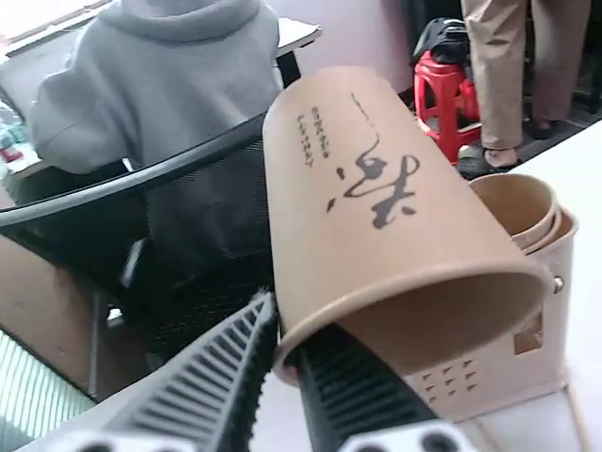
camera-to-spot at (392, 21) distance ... 2.19 m
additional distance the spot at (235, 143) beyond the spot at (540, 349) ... 0.23 m
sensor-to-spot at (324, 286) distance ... 0.10 m
